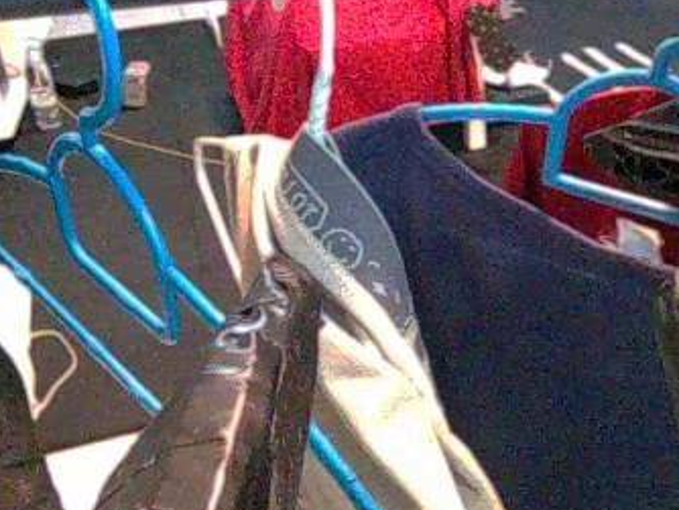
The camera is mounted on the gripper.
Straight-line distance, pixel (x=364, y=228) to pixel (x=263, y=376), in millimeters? roughly 161 mm
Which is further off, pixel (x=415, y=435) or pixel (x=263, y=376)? pixel (x=415, y=435)
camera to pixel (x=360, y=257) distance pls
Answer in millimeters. roughly 241 mm
